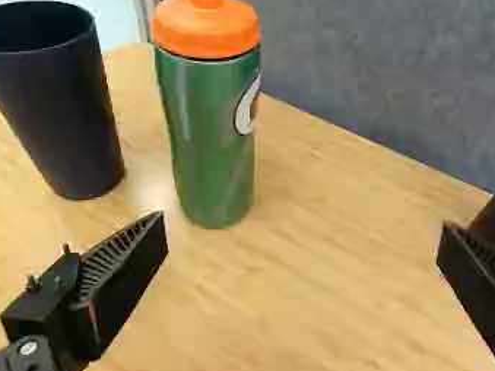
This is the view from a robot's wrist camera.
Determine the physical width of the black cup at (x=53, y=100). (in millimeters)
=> 87 mm.
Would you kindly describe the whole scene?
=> A dark cup and a green bottle with an orange lid stand on a light wooden surface, with a grey panel behind them. Black gripper fingers reach in from the left and right edges, and part of a dark object shows at the right edge.
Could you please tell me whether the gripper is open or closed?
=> The gripper is open.
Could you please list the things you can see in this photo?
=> There is a dark cup, a green bottle with an orange lid, a wooden surface, a grey panel behind it, black gripper fingers, and part of a dark object at the right edge.
